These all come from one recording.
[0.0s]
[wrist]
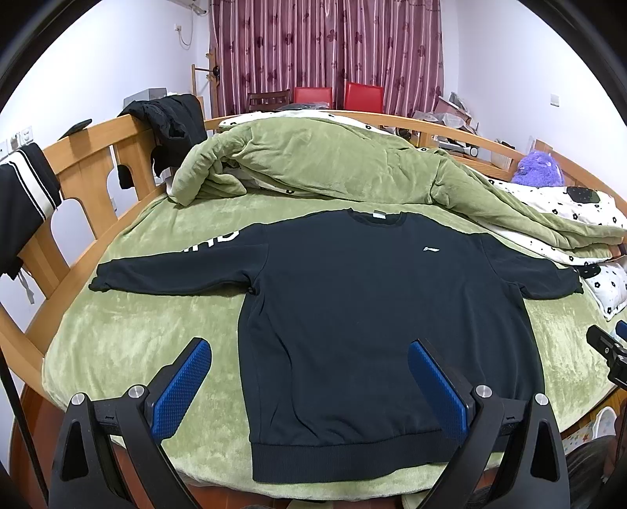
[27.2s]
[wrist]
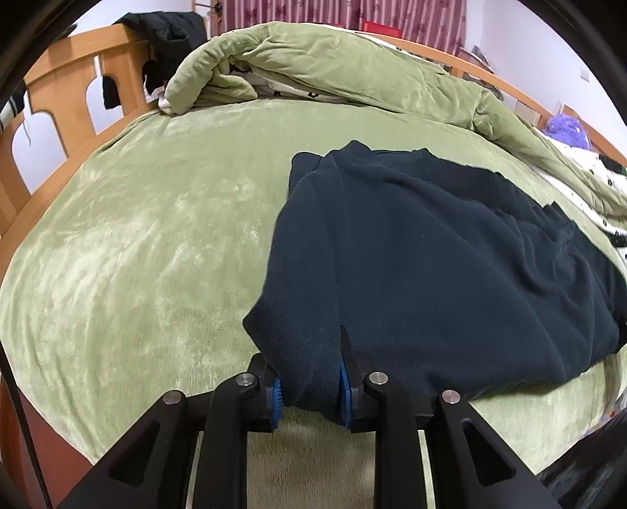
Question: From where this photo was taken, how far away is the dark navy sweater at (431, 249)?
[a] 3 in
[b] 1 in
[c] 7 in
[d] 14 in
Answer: [c] 7 in

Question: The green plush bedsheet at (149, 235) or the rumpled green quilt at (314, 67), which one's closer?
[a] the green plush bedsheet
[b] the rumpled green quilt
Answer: [a] the green plush bedsheet

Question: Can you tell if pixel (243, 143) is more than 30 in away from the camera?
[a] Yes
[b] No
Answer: [b] No

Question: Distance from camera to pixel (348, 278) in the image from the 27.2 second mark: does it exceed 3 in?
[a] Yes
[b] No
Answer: [a] Yes

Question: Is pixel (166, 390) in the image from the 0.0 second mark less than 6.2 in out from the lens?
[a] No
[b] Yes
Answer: [b] Yes

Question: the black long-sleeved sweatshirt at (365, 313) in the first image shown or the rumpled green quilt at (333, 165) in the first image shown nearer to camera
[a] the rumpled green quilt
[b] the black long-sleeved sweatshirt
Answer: [b] the black long-sleeved sweatshirt

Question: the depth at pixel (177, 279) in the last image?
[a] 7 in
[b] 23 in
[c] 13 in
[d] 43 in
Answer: [a] 7 in

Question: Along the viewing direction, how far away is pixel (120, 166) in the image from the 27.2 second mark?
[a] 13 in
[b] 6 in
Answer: [a] 13 in

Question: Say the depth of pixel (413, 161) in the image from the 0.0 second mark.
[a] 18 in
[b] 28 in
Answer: [b] 28 in

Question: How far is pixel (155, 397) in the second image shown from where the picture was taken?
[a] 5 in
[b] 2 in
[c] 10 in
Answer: [a] 5 in

